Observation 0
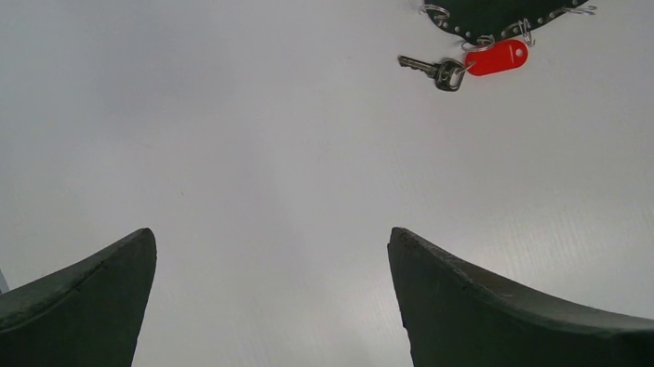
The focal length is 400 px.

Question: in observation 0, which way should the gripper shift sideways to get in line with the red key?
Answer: Right

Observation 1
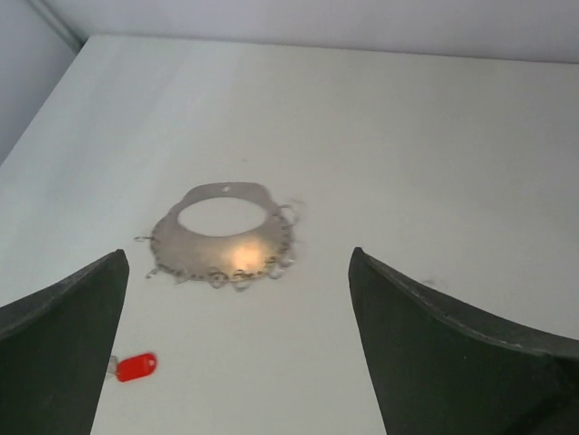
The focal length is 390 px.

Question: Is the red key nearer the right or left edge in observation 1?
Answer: Left

